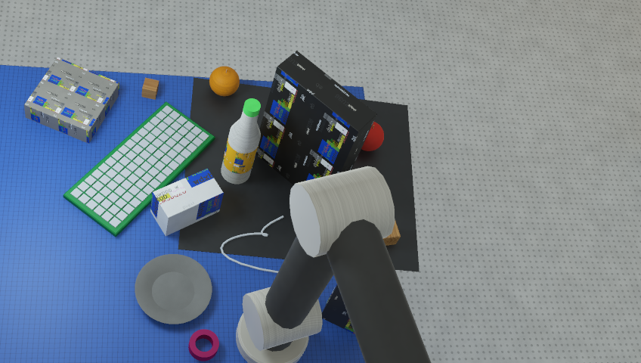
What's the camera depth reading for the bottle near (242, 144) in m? about 1.65 meters
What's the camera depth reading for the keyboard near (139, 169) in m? about 1.72 meters
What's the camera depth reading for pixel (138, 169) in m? about 1.72 meters
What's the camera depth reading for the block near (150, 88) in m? about 1.81 meters
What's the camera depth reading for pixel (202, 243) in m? about 1.69 meters
